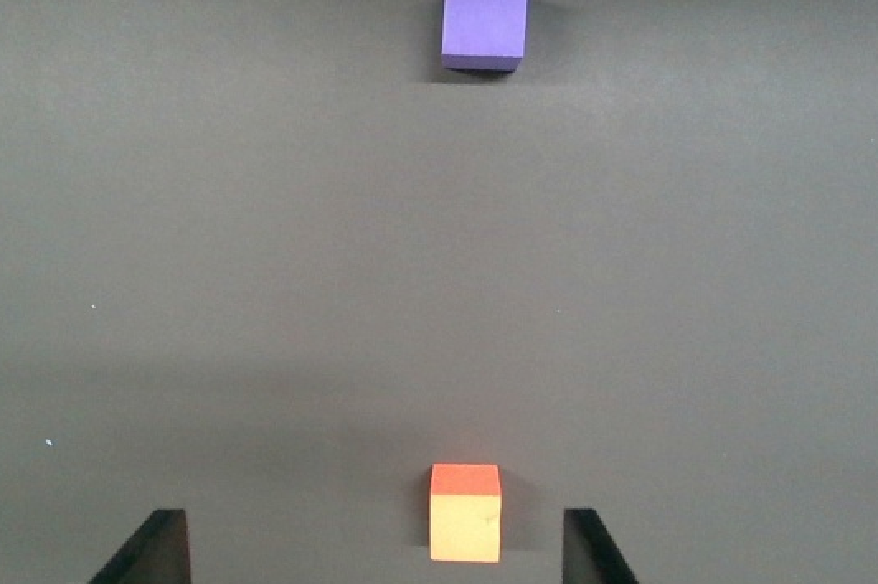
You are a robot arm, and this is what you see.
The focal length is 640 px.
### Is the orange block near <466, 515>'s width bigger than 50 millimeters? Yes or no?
yes

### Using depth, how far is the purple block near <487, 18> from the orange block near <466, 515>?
398 millimeters

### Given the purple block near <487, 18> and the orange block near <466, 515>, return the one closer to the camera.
the purple block

